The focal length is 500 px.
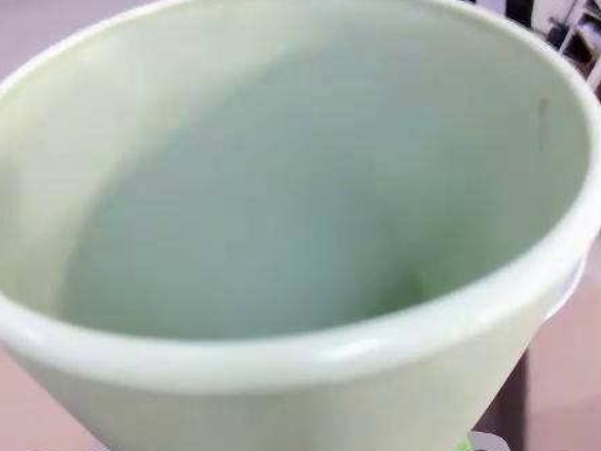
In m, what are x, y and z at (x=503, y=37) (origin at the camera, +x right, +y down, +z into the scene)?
(0.036, -0.034, 0.079)

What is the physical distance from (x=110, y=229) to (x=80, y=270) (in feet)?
0.040

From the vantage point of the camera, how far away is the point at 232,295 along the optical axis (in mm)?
135

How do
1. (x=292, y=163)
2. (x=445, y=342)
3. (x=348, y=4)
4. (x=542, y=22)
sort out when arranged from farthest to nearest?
(x=542, y=22), (x=292, y=163), (x=348, y=4), (x=445, y=342)

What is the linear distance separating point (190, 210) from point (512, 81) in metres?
0.078

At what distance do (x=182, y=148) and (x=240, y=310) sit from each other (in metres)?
0.050

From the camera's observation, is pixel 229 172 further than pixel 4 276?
Yes

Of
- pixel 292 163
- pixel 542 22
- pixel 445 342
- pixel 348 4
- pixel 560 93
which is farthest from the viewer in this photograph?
pixel 542 22

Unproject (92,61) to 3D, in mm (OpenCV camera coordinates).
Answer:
(-42, -34, 91)

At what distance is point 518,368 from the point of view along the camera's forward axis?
0.399 meters

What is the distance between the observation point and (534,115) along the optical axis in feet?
0.248

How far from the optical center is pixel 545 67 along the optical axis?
7.1 cm

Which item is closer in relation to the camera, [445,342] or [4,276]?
[445,342]

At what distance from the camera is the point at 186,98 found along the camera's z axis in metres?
0.108

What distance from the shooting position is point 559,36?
8.346ft

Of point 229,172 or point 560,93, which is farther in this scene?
point 229,172

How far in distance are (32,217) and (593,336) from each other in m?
0.549

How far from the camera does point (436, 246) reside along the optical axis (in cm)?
11.3

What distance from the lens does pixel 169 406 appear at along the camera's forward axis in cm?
4.3

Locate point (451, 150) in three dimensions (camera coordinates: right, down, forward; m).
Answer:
(0.031, -0.016, 0.100)

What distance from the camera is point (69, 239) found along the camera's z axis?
0.306 ft

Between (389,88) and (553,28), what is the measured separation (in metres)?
3.233

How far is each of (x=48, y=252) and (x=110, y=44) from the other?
0.044 metres
